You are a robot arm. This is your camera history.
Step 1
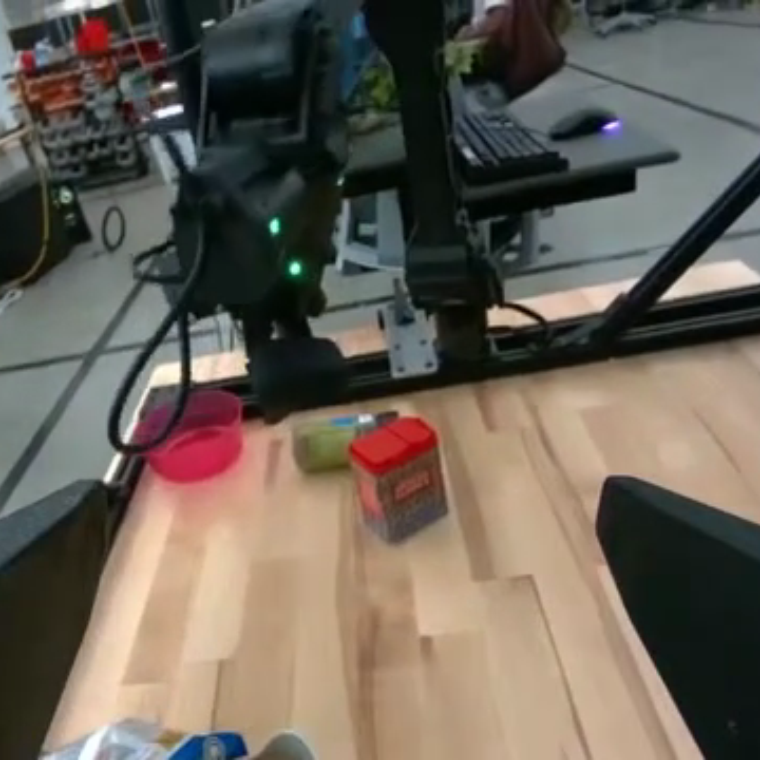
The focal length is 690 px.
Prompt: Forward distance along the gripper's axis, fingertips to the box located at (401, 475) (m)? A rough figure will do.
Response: 0.38 metres

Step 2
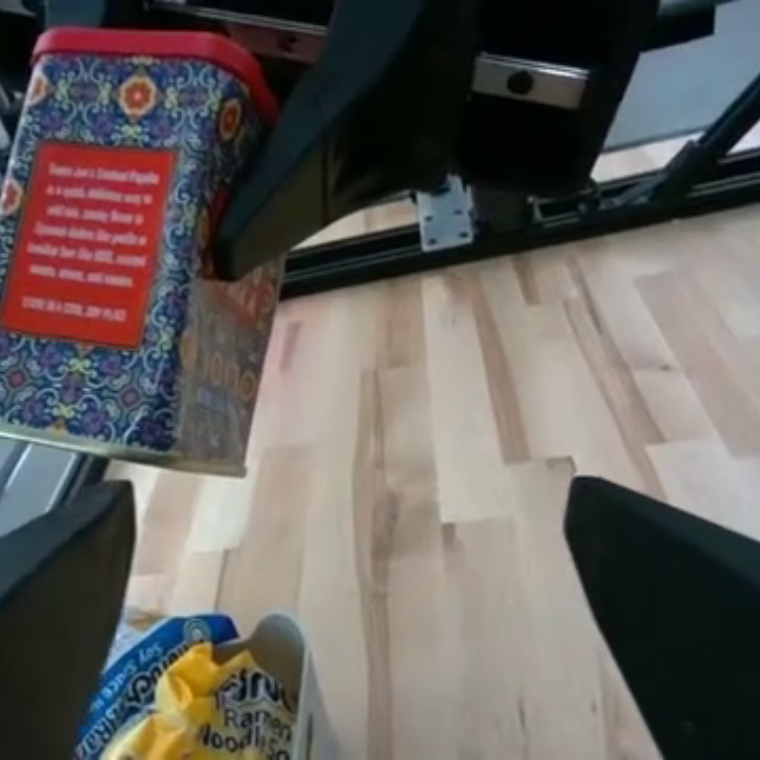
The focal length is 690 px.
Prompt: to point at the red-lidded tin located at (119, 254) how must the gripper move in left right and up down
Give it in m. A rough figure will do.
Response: 0.04 metres to the left; 0.04 metres up

